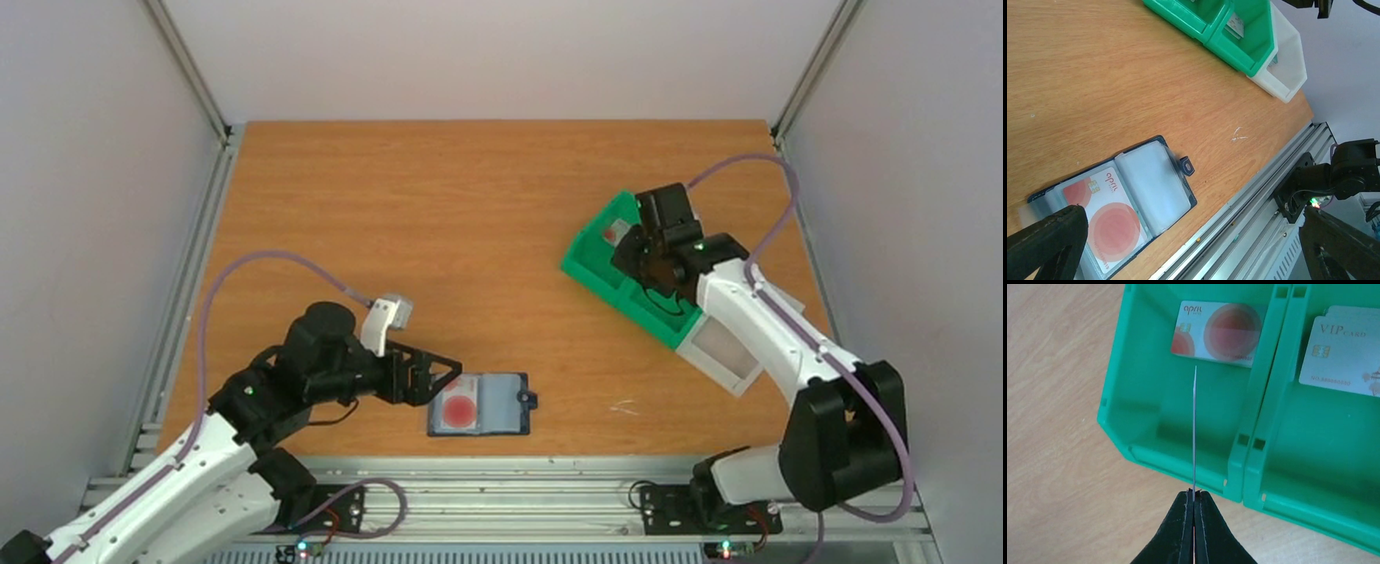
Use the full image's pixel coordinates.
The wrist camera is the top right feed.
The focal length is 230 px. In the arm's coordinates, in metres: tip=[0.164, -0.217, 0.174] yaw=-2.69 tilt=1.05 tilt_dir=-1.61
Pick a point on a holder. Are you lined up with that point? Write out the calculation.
Holder: pixel (1155, 187)
Where the gripper would land if lowered straight down: (1082, 229)
Gap right in the image: about 0.067 m
Gap up in the image: about 0.047 m
Image right, in the arm's axes = (cos(yaw), sin(yaw)) = (cos(-2.69), sin(-2.69)) = (-0.900, -0.436)
Image up, in the arm's axes = (-sin(yaw), cos(yaw)) = (0.436, -0.900)
Move = gap right * image right + gap up * image up = 0.067 * (-0.900, -0.436) + 0.047 * (0.436, -0.900) = (-0.040, -0.072) m
New position = tip + move = (0.164, -0.217) + (-0.040, -0.072) = (0.124, -0.289) m
Distance to move = sqrt((-0.040)^2 + (-0.072)^2) = 0.082 m
Lined up (within 0.02 m)? 0.082 >= 0.02, so no
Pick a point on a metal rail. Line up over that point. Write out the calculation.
Metal rail: pixel (1263, 204)
Where the gripper would land if lowered straight down: (1082, 229)
Gap right in the image: about 0.287 m
Gap up in the image: about 0.050 m
Image right, in the arm's axes = (cos(yaw), sin(yaw)) = (cos(-2.69), sin(-2.69)) = (-0.900, -0.436)
Image up, in the arm's axes = (-sin(yaw), cos(yaw)) = (0.436, -0.900)
Move = gap right * image right + gap up * image up = 0.287 * (-0.900, -0.436) + 0.050 * (0.436, -0.900) = (-0.236, -0.170) m
New position = tip + move = (0.164, -0.217) + (-0.236, -0.170) = (-0.072, -0.387) m
Distance to move = sqrt((-0.236)^2 + (-0.170)^2) = 0.291 m
Already lined up (within 0.02 m)? 0.291 >= 0.02, so no
